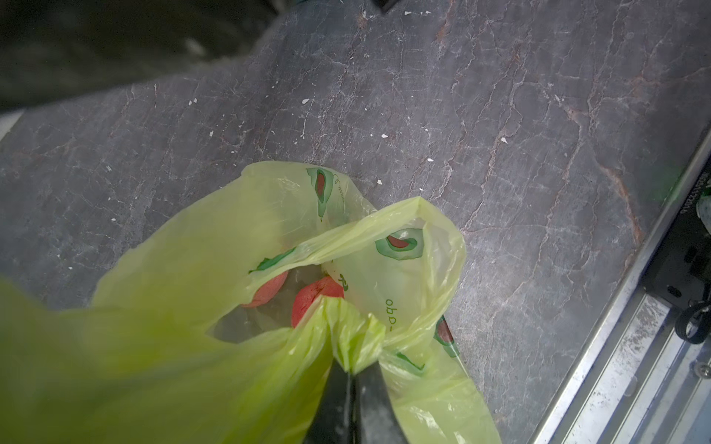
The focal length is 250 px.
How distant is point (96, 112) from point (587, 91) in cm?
59.2

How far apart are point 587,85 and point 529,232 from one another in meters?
0.166

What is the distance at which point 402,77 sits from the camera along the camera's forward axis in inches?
11.37

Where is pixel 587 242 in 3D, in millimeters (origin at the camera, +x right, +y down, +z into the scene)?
(226, 27, 242)

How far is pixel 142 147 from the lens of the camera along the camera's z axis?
1.016ft

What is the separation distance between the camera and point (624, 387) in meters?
0.221

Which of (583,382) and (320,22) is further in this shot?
(320,22)

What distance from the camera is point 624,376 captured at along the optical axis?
0.222 m

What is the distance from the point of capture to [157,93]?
31.9 cm

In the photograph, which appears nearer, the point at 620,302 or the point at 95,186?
the point at 620,302

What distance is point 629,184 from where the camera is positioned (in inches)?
9.72

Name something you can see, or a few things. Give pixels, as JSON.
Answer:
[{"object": "reddish peach", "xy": [311, 295]}]

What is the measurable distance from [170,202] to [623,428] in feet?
1.621

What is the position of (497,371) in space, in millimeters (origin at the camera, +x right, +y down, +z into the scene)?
(133, 138, 231)

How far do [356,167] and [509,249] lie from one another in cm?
17.5

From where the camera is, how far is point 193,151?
0.301 m

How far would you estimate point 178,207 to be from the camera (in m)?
0.290

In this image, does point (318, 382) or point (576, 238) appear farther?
point (576, 238)
